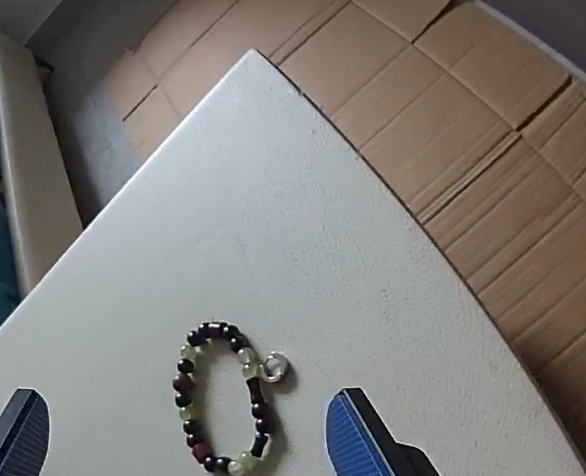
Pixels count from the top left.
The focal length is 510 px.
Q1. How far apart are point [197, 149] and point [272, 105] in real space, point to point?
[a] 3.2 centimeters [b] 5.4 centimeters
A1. [b]

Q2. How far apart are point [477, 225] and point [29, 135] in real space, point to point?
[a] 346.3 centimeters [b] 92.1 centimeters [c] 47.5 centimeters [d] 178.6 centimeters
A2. [b]

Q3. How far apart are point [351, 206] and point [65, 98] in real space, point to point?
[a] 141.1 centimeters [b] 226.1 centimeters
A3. [a]

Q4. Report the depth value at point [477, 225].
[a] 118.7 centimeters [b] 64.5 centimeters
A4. [b]

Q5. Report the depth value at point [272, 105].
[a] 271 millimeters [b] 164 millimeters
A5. [a]

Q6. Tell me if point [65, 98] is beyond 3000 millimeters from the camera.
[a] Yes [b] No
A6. [b]

